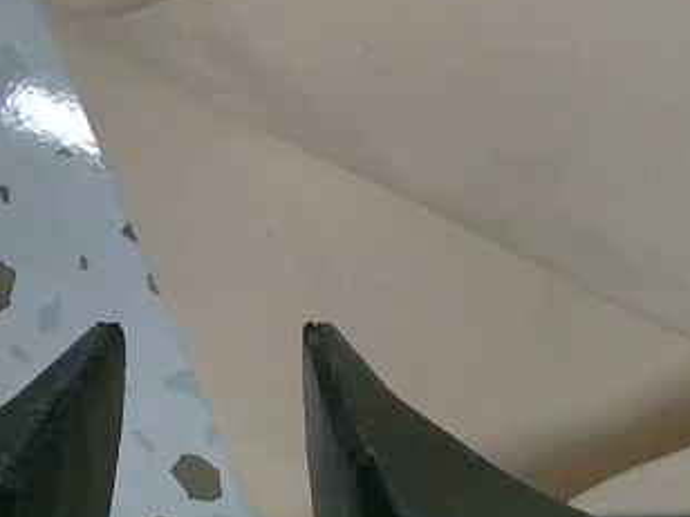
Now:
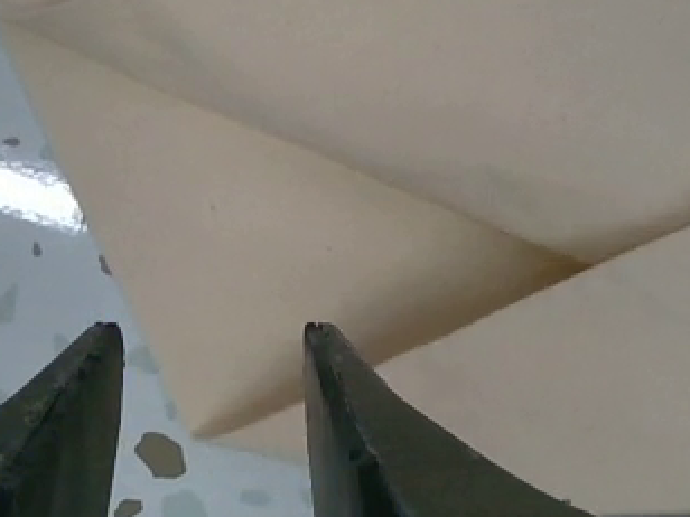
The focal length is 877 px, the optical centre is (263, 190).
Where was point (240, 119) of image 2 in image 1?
[305, 146]
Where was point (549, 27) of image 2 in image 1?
[653, 72]
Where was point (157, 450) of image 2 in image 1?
[194, 473]
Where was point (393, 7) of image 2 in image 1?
[479, 39]
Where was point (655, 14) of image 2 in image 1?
out of view
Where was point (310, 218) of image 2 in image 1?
[371, 254]
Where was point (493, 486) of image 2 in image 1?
on the gripper
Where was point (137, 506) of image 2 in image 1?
out of view
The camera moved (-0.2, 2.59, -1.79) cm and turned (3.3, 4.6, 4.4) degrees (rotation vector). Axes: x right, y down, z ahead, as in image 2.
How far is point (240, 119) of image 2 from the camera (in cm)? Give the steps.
Match in image 1: (305, 146)
Lens distortion: small
Corrected for the turn = (305, 146) rotated by (-3.3, -4.6, -4.4) degrees = (233, 196)
Disparity in y = 196 − 119 = 77 px
Pixels from centre = 196 − 190 = 6 px
Depth = (focal length × move down − pixels from centre × move ahead) / disparity = (877 × 2.59 − 6 × (-1.79)) / 77 = (2271.43 − (-10.74)) / 77 = 2282.17 / 77 = 29.6 cm
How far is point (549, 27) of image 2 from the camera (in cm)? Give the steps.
Match in image 1: (653, 72)
Lens distortion: small
Corrected for the turn = (653, 72) rotated by (-3.3, -4.6, -4.4) degrees = (561, 100)
Disparity in y = 100 − 27 = 73 px
Pixels from centre = 100 − 190 = -90 px
Depth = (focal length × move down − pixels from centre × move ahead) / disparity = (877 × 2.59 − (-90) × (-1.79)) / 73 = (2271.43 − 161.1) / 73 = 2110.33 / 73 = 28.9 cm
